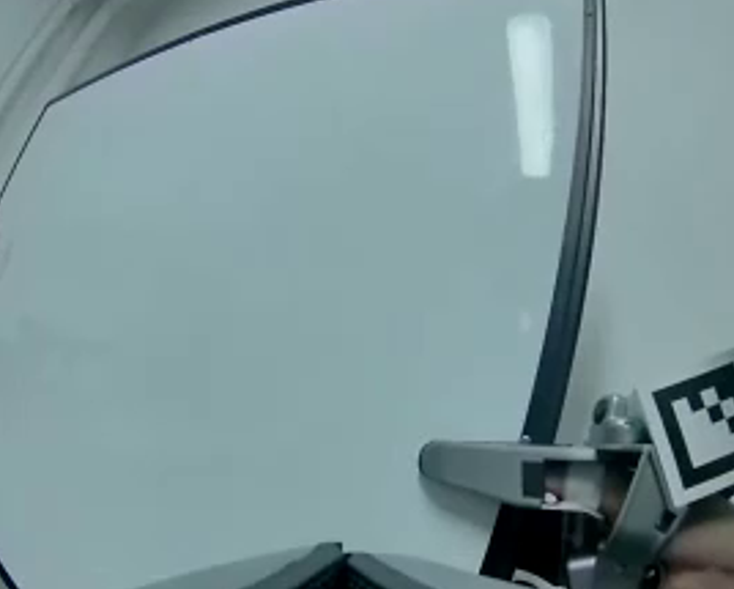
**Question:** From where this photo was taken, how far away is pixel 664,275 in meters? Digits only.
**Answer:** 0.520

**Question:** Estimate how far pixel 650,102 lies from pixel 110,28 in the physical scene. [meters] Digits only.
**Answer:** 2.258

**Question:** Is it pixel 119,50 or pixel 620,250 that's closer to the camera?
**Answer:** pixel 620,250

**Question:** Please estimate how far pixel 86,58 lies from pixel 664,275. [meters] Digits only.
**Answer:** 2.323

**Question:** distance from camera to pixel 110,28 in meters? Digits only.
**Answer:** 1.685

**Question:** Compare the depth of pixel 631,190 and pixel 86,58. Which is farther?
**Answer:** pixel 86,58

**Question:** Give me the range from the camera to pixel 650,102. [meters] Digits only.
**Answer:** 0.620

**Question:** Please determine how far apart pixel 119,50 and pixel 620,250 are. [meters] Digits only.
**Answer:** 2.309

